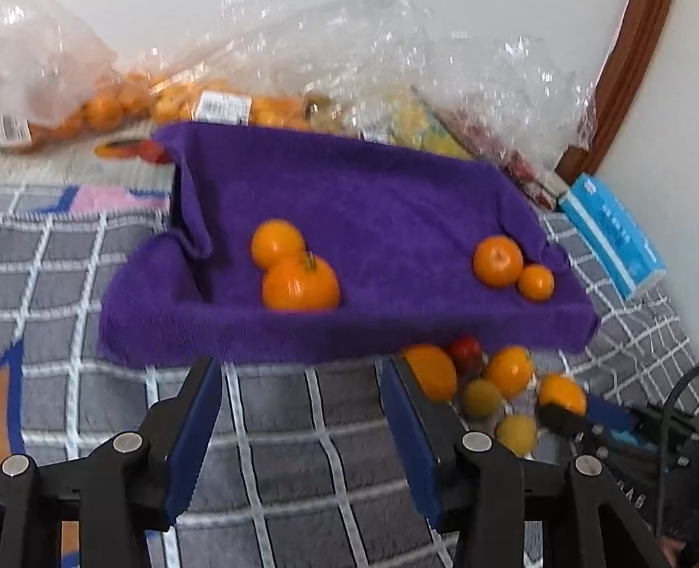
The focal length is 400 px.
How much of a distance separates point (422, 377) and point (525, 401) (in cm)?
10.4

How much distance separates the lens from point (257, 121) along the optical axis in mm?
349

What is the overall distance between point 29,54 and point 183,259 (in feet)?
0.655

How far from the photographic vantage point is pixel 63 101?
0.730 feet

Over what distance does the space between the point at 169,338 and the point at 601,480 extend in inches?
7.22

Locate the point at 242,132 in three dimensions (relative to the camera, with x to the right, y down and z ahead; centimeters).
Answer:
(-9.0, -13.1, 31.3)

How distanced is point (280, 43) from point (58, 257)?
0.294 metres

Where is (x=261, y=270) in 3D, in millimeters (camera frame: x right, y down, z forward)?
(-57, -8, 250)

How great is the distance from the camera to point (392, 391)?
0.356 ft

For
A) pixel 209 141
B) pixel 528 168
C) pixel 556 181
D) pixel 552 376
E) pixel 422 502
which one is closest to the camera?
pixel 422 502

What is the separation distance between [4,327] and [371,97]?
38.2 cm

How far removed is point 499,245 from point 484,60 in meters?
0.207

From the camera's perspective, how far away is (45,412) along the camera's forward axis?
0.455ft

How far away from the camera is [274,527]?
150 mm

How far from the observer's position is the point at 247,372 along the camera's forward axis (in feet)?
0.653

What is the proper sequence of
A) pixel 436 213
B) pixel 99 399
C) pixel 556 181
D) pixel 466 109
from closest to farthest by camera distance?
pixel 99 399
pixel 436 213
pixel 466 109
pixel 556 181

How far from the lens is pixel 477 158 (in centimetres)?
43.4

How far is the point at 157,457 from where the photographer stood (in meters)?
0.068

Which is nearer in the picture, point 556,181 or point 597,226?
point 597,226

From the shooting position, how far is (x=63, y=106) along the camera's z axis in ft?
0.731

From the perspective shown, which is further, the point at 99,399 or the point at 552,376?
the point at 552,376

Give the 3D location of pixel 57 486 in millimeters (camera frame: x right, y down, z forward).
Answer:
(-59, 44, 57)

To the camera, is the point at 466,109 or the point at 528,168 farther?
the point at 528,168
